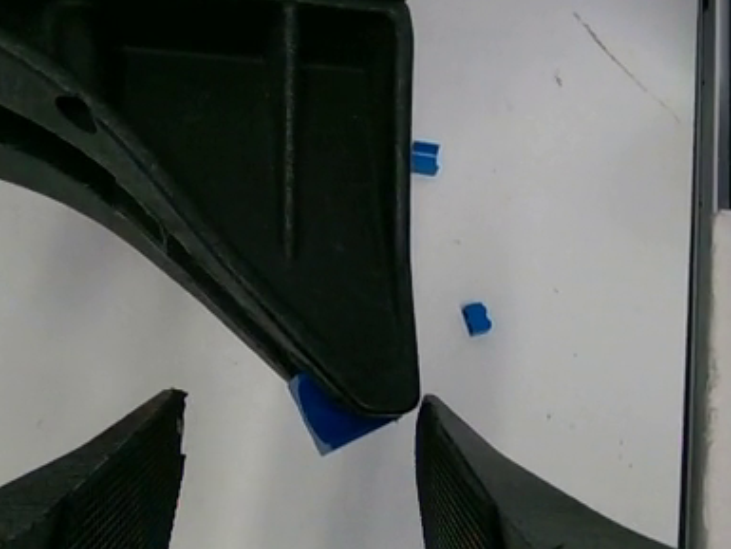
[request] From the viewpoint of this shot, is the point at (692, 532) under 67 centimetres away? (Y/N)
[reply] Y
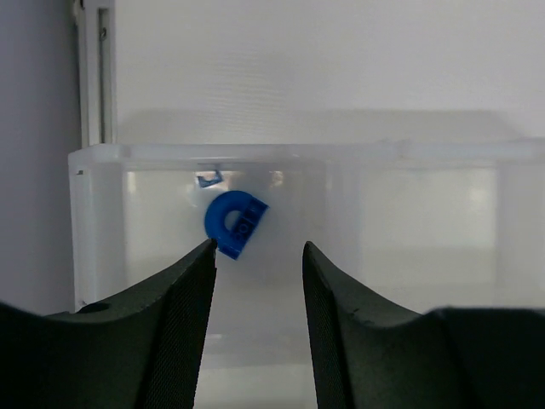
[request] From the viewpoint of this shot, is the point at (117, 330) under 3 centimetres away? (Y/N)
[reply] N
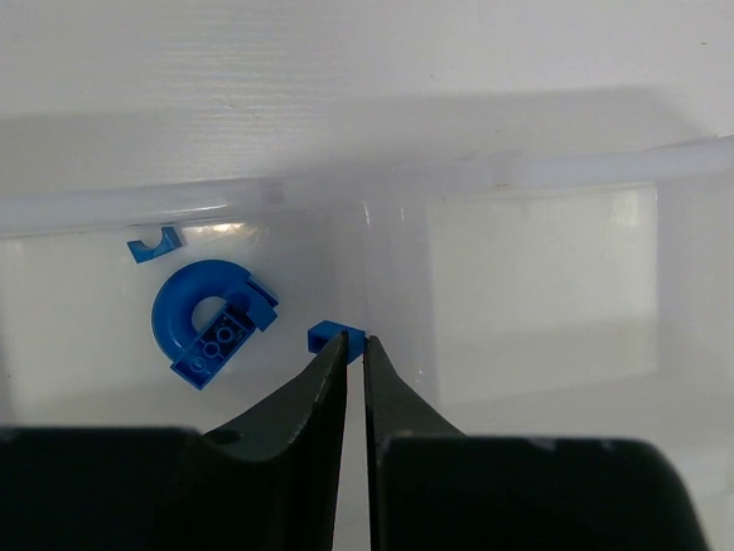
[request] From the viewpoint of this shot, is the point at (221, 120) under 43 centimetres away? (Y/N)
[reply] Y
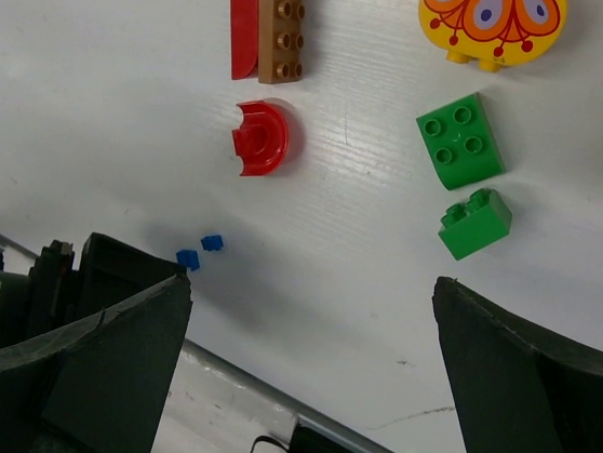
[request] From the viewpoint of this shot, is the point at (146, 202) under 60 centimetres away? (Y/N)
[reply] Y
